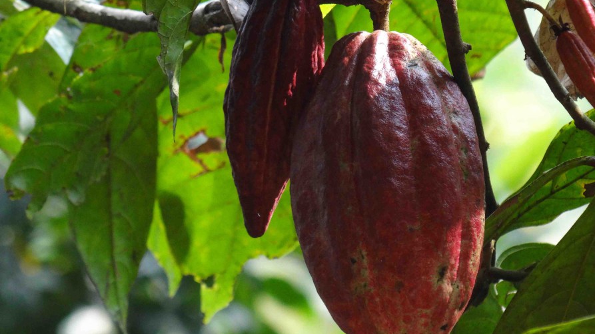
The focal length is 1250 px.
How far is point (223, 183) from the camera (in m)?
0.903
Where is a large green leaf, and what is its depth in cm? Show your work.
Position in the image: (100, 160)
Edge pixels: (106, 29), (122, 325)
Span in the image = sqrt((122 - 106)**2 + (325 - 29)**2) = 296 px
Actual span ~ 20.8 cm
Distance = focal length * actual span / span in the image = 1250 * 20.8 / 296 = 87.8 cm
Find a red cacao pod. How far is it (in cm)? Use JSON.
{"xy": [389, 196], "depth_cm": 54.7}
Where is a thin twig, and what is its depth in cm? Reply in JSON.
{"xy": [463, 78], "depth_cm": 61.5}
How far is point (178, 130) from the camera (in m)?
0.905
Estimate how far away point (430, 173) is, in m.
0.555
